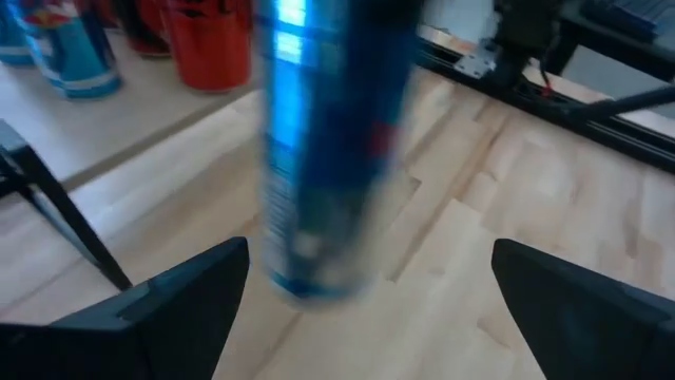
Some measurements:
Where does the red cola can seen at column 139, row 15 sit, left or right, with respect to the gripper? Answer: Left
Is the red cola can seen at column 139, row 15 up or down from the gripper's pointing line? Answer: Up
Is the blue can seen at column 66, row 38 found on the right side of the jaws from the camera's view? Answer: Nope
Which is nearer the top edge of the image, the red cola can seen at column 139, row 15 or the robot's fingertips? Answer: The red cola can seen at column 139, row 15
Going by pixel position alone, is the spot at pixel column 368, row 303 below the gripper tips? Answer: Yep
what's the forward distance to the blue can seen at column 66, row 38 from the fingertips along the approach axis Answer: Roughly 17.0 cm
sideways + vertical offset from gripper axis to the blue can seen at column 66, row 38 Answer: 20.8 cm left / 7.7 cm up
